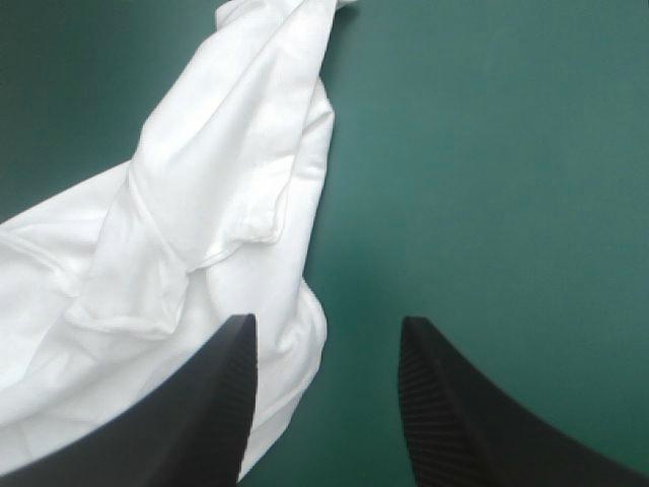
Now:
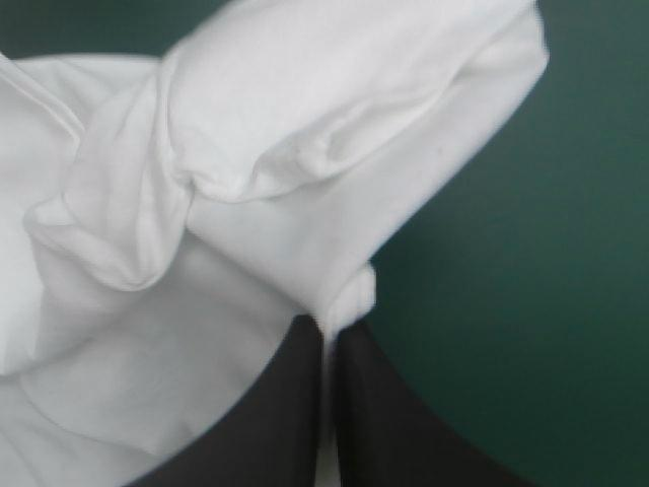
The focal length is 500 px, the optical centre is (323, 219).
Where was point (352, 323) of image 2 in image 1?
on the gripper
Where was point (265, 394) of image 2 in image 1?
on the gripper
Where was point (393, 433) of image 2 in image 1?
on the gripper
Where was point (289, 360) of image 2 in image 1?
on the gripper
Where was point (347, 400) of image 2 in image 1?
on the gripper
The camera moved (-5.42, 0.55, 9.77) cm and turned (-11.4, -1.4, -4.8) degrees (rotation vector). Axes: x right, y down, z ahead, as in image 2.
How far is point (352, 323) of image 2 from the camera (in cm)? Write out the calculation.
In image 1: it moves with the camera, so can't triangulate
Depth ≈ 11.3 cm
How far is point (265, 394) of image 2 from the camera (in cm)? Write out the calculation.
In image 1: it moves with the camera, so can't triangulate
Depth ≈ 8.3 cm
